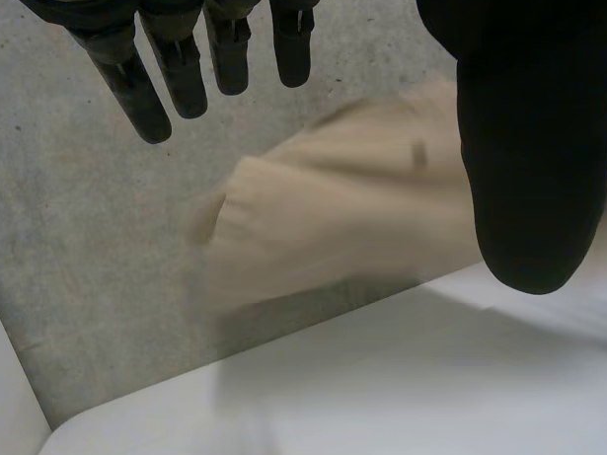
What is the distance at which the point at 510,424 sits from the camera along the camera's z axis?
1.279 feet

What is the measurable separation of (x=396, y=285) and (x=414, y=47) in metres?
0.462

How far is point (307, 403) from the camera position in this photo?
0.519 metres

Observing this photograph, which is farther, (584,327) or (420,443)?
(584,327)

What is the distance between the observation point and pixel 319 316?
74.7 cm

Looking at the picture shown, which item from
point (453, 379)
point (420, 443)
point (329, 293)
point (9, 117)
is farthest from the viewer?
point (329, 293)

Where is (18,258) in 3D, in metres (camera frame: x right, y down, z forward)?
(-0.453, 0.049, 0.611)

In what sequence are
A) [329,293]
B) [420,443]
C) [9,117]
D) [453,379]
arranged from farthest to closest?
[329,293] > [9,117] > [453,379] > [420,443]

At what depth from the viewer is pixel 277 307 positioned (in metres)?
0.725

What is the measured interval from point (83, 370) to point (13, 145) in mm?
382

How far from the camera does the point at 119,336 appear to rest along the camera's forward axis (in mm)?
663

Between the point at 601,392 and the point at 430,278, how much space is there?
40.7 centimetres

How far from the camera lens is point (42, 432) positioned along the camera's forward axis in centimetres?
61.1

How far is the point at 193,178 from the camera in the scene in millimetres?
660

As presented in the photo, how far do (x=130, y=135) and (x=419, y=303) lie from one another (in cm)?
58.4

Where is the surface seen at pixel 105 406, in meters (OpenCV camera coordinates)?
(-0.339, 0.306, 0.658)

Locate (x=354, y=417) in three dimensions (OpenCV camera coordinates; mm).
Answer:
(63, 231, 470)

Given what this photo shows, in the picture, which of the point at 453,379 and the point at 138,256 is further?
the point at 138,256

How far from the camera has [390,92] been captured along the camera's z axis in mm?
728

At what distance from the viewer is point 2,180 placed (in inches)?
23.33

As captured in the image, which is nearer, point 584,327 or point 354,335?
point 584,327

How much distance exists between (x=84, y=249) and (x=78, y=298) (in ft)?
0.275

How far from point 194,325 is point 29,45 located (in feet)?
1.676
